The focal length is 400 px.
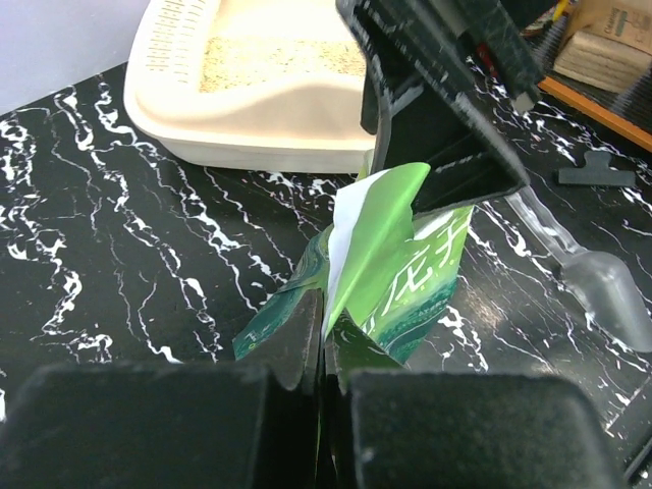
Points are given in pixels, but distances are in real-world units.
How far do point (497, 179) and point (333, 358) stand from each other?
0.380 feet

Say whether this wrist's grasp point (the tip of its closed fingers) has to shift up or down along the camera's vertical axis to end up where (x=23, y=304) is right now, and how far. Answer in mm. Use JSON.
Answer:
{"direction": "down", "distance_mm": 37}

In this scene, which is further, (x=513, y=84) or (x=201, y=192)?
(x=201, y=192)

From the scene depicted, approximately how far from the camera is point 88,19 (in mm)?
474

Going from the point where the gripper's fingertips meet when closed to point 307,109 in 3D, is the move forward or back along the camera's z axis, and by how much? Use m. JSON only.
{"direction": "forward", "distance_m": 0.223}

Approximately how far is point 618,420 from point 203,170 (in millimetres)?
517

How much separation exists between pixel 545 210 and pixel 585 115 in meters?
0.183

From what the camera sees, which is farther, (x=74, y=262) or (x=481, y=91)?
(x=481, y=91)

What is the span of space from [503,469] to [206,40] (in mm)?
534

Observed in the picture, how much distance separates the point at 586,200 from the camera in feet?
1.614

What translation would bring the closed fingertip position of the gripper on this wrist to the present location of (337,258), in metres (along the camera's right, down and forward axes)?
(0.005, -0.016, -0.023)

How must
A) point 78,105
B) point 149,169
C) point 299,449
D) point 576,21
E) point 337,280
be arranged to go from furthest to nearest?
1. point 576,21
2. point 78,105
3. point 149,169
4. point 337,280
5. point 299,449

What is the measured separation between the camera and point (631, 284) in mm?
407

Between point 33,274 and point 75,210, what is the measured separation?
0.081m

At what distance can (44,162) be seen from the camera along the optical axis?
1.534 feet

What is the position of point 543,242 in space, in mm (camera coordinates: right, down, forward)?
(252, -6, 460)

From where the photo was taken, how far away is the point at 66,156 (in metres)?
0.473

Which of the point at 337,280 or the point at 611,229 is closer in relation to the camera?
the point at 337,280

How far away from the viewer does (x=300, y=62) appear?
1.789 feet

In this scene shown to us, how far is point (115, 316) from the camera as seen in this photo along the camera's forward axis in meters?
0.398

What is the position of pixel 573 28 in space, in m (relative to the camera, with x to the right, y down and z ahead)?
(0.339, -0.304, 0.543)

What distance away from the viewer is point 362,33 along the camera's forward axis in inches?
4.67

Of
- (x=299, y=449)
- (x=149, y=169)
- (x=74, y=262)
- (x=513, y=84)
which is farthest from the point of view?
(x=149, y=169)

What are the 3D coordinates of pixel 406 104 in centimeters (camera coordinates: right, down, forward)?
(2.9, -5.2, 14.3)

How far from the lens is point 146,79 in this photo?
0.406m

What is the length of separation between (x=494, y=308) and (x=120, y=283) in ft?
1.302

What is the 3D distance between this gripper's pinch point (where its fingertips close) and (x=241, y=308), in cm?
27.7
